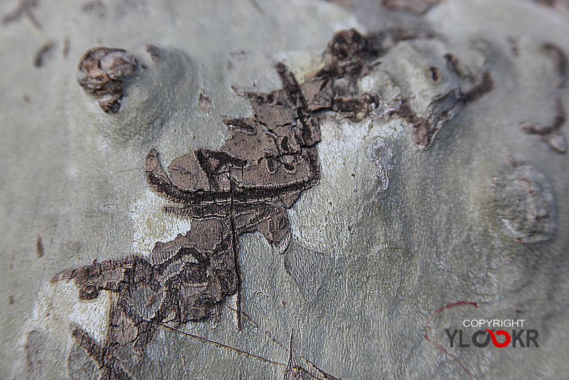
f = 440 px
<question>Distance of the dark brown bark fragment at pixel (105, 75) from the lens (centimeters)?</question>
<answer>About 14.5 centimeters from the camera.</answer>
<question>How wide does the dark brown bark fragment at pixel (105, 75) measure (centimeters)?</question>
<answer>Best guess: 1.8 centimeters.</answer>
